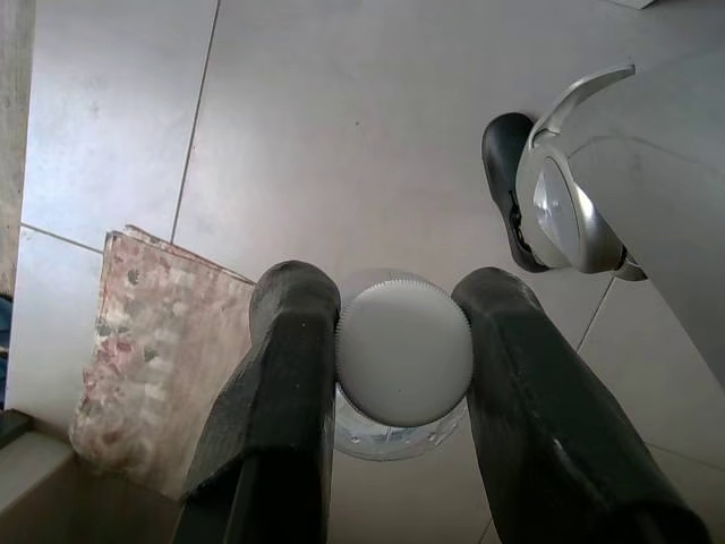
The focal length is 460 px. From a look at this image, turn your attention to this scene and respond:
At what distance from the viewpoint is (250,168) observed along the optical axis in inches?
23.96

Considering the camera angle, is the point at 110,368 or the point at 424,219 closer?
the point at 424,219

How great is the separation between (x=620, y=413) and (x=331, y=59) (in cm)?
57.0

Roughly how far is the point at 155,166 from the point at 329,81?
268 millimetres

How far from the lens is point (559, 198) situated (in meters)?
0.236

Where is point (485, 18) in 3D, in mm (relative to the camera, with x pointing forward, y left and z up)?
(523, -131, 284)

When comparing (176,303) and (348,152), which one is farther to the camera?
(176,303)

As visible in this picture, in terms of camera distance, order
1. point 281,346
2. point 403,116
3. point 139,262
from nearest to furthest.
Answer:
point 281,346 < point 403,116 < point 139,262

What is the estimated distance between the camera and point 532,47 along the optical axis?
52.4cm

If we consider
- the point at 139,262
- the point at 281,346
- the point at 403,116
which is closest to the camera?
the point at 281,346

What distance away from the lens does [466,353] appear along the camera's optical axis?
82 mm

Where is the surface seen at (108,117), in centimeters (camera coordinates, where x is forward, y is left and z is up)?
(61.8, 35.5, 20.4)

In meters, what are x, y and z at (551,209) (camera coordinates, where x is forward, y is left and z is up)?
(0.251, -0.098, 0.032)

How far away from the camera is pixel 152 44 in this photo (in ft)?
1.912

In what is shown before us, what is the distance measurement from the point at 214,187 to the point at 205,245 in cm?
8.5

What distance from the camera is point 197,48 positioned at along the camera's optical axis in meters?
0.576

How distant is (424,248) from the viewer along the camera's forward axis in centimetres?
60.2

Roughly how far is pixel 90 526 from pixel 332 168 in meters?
0.787

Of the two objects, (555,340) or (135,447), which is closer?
(555,340)

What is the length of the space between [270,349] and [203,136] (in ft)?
1.995

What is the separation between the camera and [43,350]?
739mm

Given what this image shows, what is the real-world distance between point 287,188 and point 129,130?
231 millimetres

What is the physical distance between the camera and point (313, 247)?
625mm
